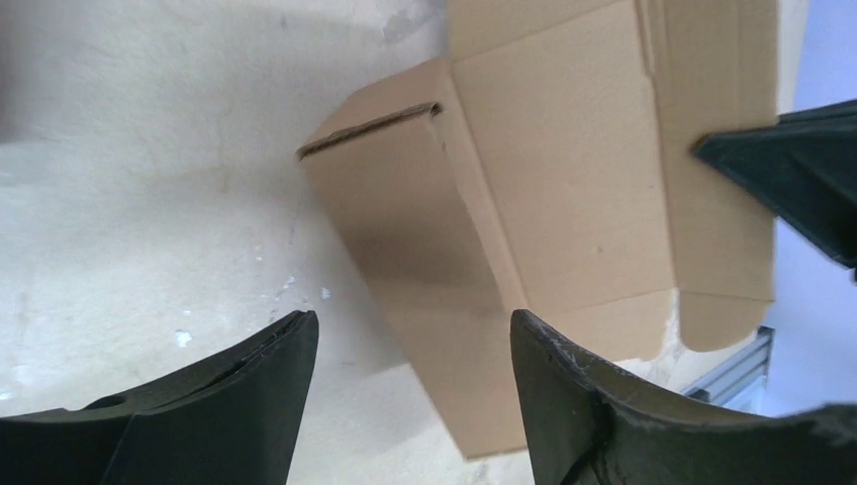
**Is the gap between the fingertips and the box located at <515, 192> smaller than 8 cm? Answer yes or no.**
no

